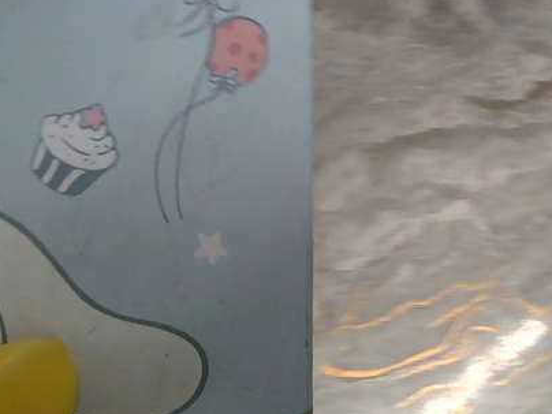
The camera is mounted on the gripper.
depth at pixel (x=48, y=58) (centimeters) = 10
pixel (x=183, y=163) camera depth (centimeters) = 10
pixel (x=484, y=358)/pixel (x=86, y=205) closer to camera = pixel (x=86, y=205)
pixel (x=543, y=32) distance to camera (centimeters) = 18
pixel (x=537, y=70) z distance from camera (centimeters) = 18
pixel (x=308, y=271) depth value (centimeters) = 10
